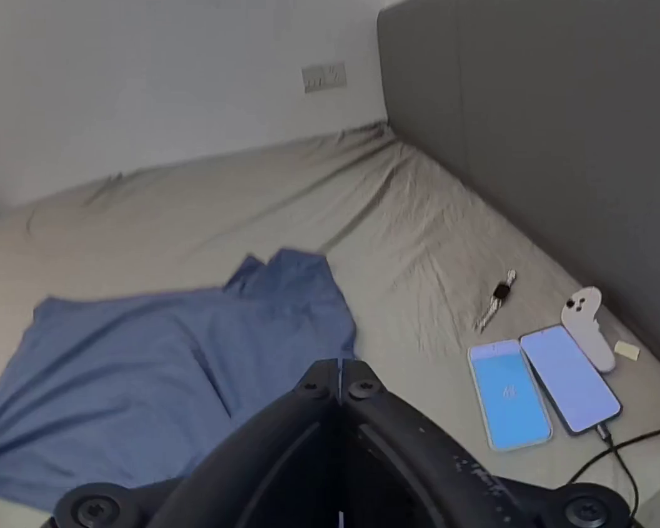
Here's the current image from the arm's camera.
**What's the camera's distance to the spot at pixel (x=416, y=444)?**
2.7 inches

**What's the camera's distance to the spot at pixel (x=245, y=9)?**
43.5 inches

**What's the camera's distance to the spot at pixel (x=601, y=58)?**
11.8 inches

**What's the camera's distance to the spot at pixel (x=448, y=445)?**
2.6 inches

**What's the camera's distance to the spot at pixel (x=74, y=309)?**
24.4 inches

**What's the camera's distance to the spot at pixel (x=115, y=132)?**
50.7 inches

